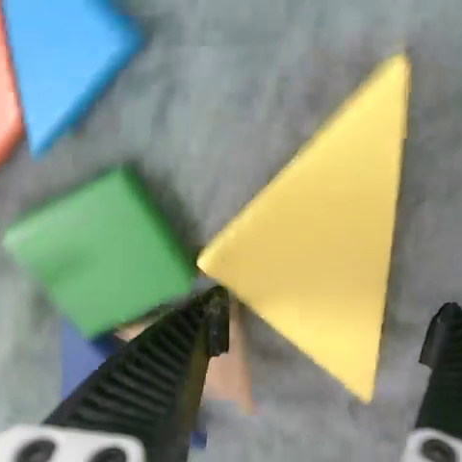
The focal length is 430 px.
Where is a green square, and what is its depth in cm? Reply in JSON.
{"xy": [98, 250], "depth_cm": 10.9}
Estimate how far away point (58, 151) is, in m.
0.11
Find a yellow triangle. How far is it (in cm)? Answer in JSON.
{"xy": [329, 231], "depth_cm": 10.5}
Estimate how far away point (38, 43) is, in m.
0.09
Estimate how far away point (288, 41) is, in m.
0.09
